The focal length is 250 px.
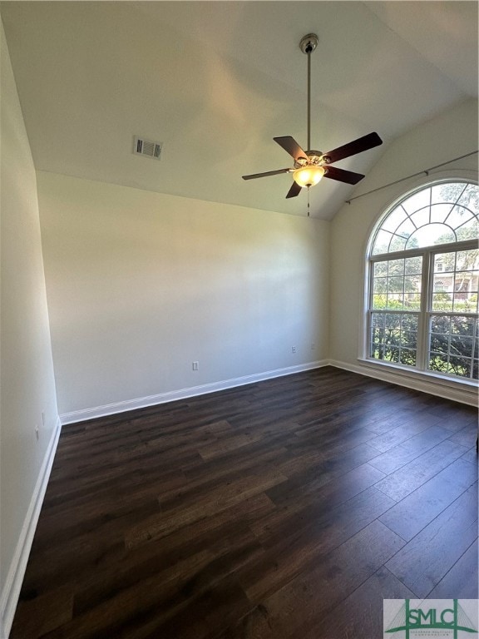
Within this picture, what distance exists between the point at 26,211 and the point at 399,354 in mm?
5037

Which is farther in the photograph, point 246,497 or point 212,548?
point 246,497

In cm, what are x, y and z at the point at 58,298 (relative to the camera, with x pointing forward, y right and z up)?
(285, -205, 24)

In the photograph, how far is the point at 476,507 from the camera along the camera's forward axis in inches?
66.1

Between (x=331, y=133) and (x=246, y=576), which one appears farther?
(x=331, y=133)

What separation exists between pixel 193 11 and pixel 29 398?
10.2 feet

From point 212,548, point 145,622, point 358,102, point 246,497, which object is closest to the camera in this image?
point 145,622

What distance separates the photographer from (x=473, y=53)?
217 cm

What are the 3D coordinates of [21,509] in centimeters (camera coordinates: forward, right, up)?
(144, -125, -109)

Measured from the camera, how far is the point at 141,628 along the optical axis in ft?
3.61

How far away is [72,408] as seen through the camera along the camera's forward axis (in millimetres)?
2971

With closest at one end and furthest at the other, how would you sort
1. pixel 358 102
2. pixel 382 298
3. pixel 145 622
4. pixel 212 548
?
pixel 145 622 → pixel 212 548 → pixel 358 102 → pixel 382 298

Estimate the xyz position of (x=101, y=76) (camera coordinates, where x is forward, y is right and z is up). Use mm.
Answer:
(2188, -1196, 2107)

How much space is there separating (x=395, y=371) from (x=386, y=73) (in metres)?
3.75

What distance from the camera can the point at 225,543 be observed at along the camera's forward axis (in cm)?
148

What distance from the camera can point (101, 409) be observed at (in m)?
3.10

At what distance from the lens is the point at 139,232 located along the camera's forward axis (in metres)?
3.22

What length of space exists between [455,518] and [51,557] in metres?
2.45

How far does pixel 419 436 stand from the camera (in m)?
2.54

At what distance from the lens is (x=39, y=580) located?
1.31 metres

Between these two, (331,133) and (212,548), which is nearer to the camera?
(212,548)

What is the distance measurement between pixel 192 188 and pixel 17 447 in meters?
3.25

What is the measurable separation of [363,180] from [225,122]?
2612 mm
